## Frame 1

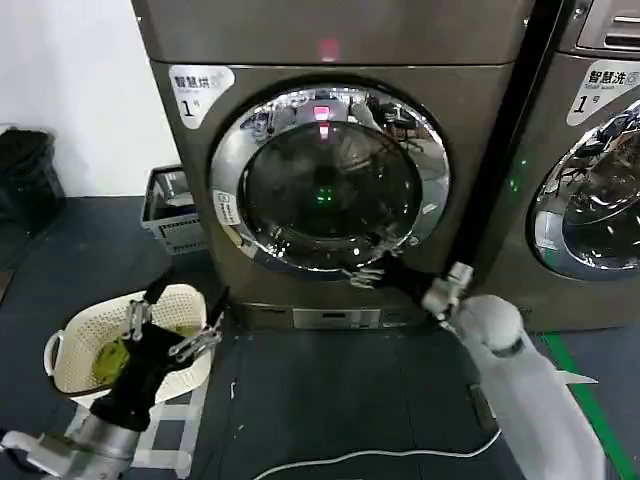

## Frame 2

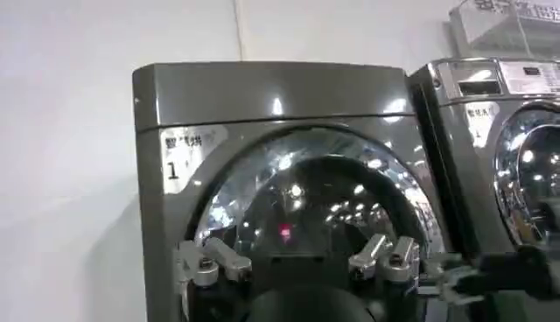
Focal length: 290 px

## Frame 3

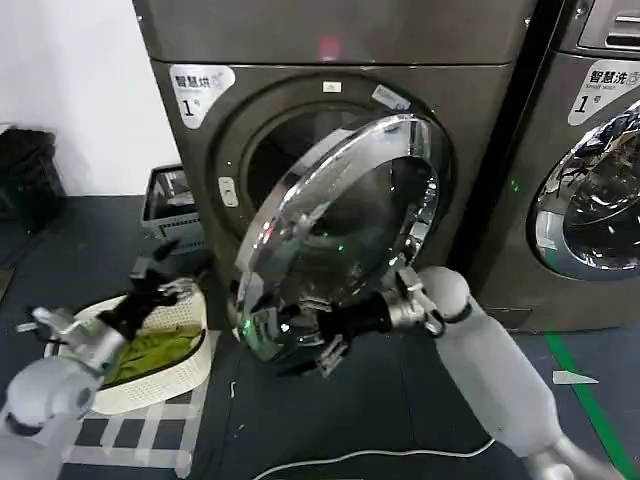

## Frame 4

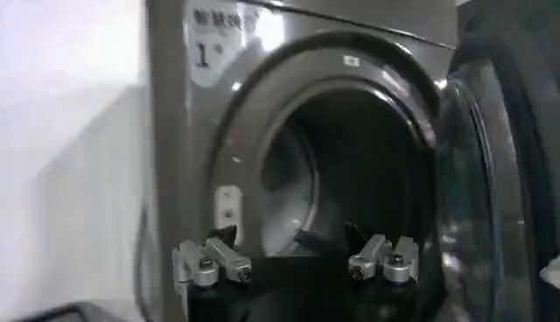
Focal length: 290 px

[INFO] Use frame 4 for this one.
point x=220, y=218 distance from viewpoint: 40.1 cm
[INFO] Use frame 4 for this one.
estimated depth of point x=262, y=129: 43.4 cm
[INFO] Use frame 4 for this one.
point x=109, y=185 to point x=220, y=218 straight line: 76.1 cm
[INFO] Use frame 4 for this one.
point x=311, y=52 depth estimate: 46.0 cm
